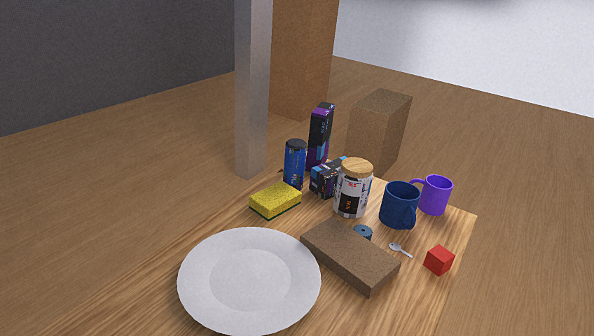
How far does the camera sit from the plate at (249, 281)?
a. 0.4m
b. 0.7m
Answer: b. 0.7m
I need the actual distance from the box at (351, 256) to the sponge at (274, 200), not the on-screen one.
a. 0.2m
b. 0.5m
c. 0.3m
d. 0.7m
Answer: a. 0.2m
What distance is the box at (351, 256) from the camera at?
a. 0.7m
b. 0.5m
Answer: a. 0.7m
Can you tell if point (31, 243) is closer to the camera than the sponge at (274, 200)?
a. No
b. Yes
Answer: a. No
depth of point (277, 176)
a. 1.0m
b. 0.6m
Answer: a. 1.0m
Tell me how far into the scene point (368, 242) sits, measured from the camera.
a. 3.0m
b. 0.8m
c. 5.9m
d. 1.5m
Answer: b. 0.8m
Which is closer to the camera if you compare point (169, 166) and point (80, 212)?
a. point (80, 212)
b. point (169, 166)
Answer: a. point (80, 212)
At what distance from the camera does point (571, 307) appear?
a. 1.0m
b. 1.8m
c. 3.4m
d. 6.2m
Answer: b. 1.8m
